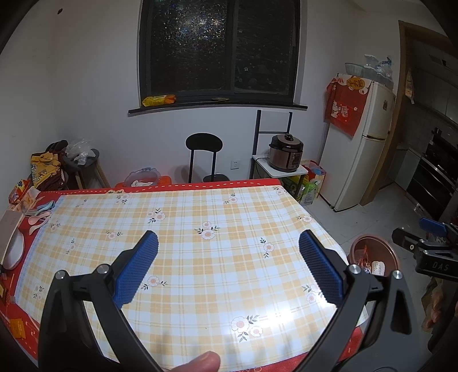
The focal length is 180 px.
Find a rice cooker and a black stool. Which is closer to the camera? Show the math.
Rice cooker: pixel (286, 153), depth ≈ 129.4 cm
Black stool: pixel (203, 143), depth ≈ 110.6 cm
Compare the depths: 110.6 < 129.4
Answer: black stool
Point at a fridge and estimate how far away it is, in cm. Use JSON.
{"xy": [363, 143], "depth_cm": 117.6}
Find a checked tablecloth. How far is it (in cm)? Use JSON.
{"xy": [217, 257], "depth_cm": 43.5}
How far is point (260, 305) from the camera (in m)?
0.33
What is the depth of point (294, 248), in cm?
45.9
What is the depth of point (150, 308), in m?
0.30
